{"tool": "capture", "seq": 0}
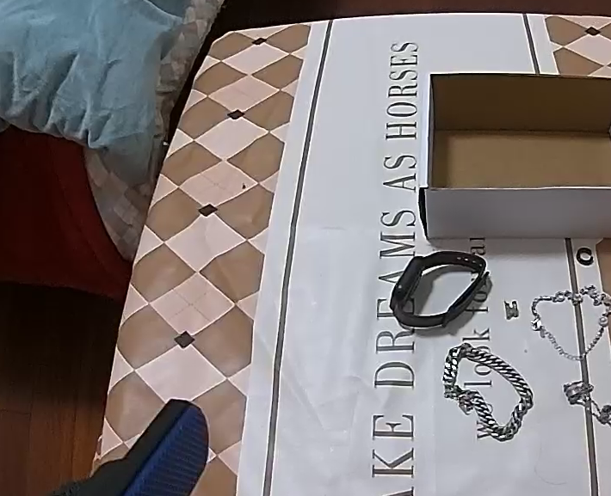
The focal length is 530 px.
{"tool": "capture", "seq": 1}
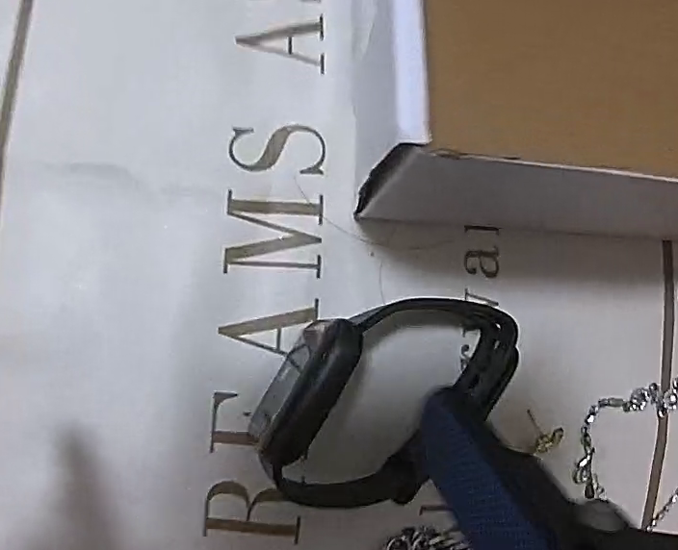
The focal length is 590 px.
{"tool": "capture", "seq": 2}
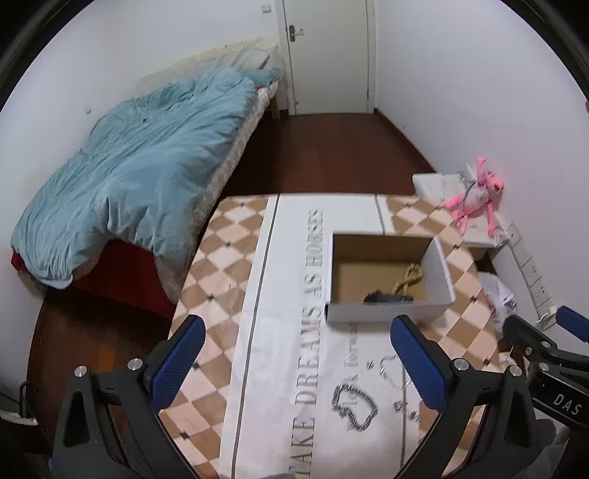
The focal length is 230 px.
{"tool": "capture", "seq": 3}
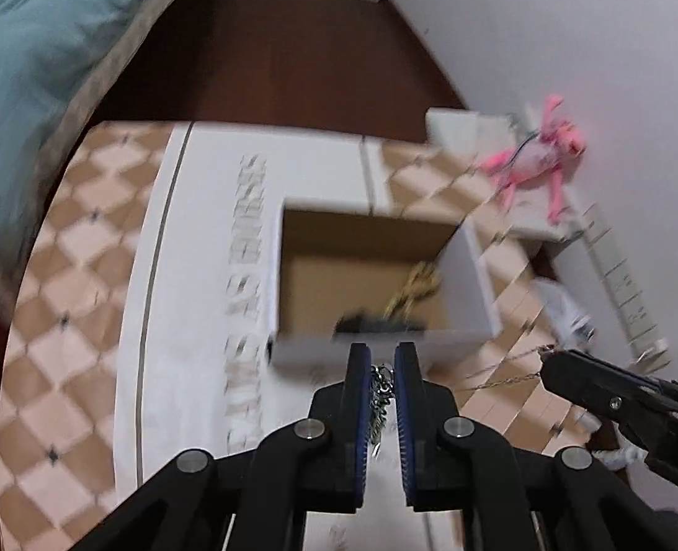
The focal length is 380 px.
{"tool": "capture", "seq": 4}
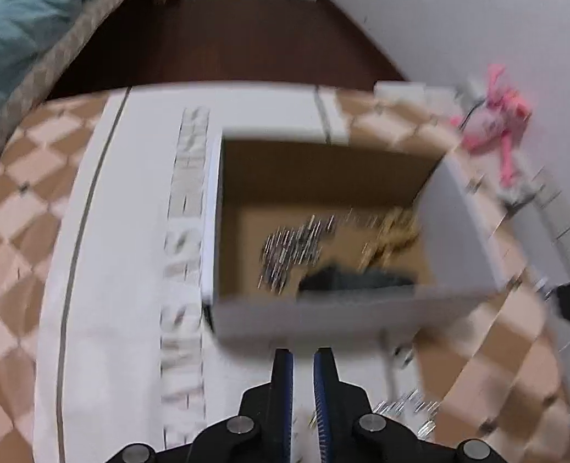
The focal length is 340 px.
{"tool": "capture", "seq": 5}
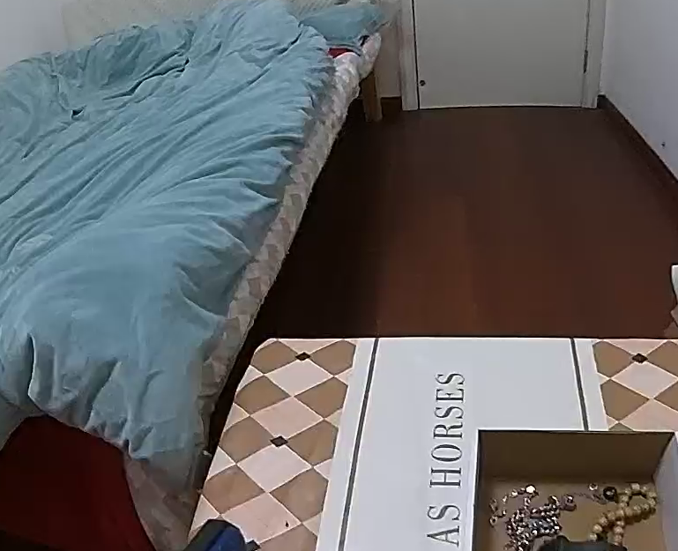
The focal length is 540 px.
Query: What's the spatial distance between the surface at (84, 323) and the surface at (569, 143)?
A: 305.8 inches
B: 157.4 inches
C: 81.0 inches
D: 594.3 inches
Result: C
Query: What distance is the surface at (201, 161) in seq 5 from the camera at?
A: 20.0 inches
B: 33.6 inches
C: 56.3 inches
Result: B
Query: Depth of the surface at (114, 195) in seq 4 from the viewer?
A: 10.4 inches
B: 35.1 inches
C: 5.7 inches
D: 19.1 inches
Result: A
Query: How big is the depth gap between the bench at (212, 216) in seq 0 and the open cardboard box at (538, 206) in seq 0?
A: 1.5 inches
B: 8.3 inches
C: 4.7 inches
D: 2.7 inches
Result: C
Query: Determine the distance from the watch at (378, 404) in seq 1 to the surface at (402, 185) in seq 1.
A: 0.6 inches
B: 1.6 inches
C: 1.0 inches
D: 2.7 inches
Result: D
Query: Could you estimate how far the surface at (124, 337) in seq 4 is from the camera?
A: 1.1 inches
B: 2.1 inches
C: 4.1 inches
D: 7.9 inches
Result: D
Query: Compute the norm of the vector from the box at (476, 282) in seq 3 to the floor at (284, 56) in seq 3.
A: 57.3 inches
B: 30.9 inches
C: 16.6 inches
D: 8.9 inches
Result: A
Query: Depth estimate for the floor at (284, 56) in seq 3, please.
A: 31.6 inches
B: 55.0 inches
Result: B
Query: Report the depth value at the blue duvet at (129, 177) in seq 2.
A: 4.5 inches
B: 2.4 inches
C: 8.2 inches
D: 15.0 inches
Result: D
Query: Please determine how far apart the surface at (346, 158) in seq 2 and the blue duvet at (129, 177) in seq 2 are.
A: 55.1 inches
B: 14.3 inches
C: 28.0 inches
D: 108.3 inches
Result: A
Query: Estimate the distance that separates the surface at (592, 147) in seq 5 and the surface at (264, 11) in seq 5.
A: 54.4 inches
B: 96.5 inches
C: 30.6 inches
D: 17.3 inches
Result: A
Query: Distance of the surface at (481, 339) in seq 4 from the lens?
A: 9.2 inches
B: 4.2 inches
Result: A
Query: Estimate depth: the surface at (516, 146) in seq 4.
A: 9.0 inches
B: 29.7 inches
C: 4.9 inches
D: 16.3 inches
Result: B
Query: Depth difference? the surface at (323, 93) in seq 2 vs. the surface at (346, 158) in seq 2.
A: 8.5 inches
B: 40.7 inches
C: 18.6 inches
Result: C
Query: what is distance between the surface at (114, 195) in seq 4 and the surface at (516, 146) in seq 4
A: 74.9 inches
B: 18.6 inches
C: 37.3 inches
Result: C
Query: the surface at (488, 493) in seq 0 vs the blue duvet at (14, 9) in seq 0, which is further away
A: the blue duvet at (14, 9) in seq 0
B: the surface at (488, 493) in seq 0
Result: A
